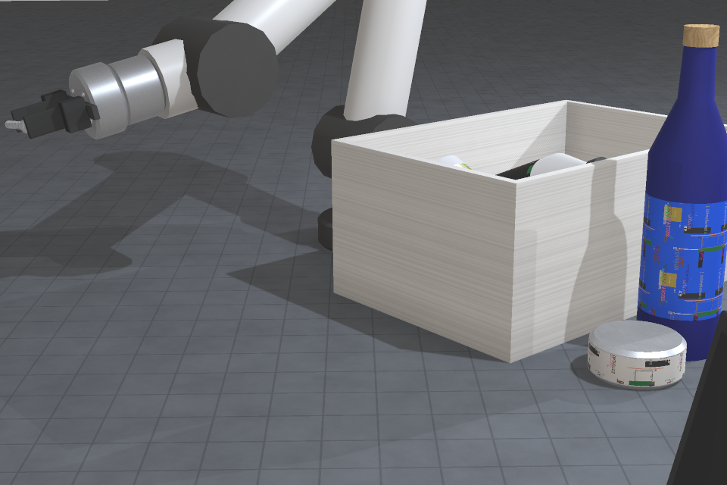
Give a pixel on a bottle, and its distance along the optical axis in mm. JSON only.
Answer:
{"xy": [687, 204], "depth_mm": 963}

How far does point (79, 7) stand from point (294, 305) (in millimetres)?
4146

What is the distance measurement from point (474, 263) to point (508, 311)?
0.185 ft

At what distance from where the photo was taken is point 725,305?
3.765 feet

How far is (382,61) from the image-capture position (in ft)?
4.240

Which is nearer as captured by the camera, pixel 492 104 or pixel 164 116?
pixel 164 116

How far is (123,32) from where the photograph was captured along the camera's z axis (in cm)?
387.6

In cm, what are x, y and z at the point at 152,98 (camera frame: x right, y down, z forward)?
(-21.4, -14.5, 110.3)

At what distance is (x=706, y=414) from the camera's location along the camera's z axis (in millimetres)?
575

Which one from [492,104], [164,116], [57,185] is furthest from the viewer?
[492,104]

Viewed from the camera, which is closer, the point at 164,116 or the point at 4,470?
the point at 4,470

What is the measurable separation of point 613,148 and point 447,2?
3866 mm

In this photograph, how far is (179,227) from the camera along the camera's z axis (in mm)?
1446

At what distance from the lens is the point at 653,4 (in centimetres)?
485.4

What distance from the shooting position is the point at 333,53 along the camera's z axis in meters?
3.244

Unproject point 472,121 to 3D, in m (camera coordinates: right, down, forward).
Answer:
(0.126, -0.140, 1.262)

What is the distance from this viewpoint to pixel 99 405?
923 millimetres

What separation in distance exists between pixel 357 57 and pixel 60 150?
81.4 cm
